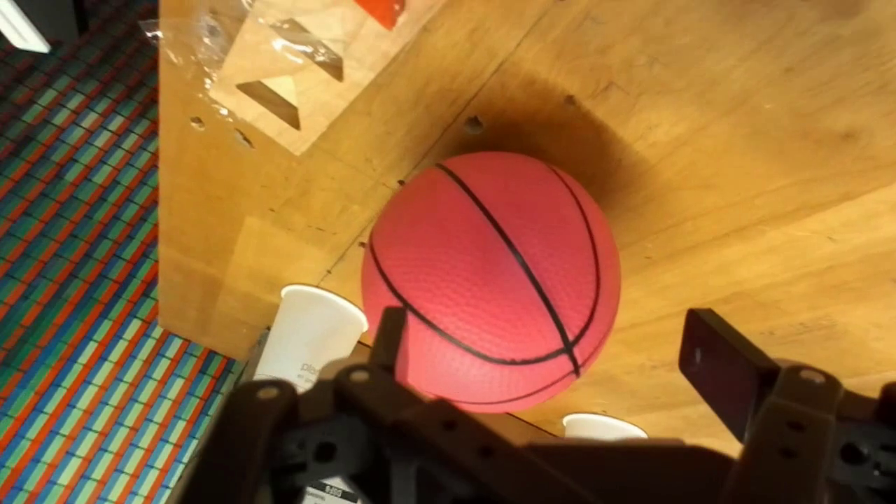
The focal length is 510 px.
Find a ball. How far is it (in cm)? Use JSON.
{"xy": [493, 254], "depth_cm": 19.0}
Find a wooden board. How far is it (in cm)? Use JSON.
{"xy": [710, 106], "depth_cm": 20.2}
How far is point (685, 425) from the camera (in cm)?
48.0
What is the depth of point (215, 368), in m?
1.009
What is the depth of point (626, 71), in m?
0.200
